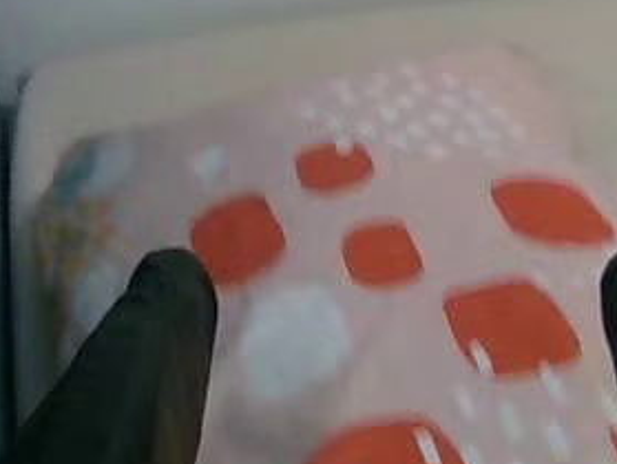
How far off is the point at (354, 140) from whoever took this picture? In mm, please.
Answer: Maybe 490 millimeters.
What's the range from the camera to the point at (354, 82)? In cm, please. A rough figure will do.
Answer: I'd estimate 55 centimeters.
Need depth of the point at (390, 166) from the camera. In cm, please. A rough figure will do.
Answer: 47 centimeters, roughly.
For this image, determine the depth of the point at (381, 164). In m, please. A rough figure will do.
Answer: 0.47 meters from the camera.
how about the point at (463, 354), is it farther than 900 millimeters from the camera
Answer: no
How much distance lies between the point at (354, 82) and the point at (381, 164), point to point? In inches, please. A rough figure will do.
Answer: I'd say 4 inches.
